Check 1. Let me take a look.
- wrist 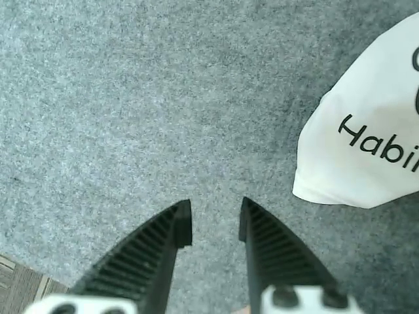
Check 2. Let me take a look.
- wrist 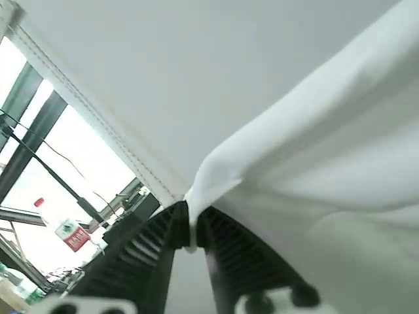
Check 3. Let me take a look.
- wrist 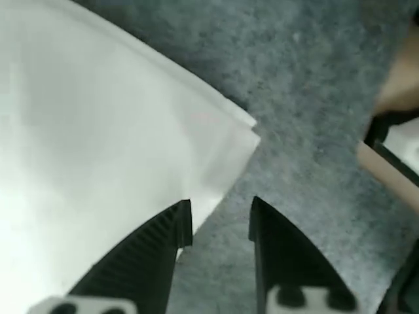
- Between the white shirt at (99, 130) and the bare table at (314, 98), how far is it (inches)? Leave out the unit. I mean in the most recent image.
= 3.9
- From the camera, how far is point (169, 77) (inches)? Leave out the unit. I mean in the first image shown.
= 10.3
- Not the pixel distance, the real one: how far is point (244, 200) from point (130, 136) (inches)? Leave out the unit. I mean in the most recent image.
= 2.6
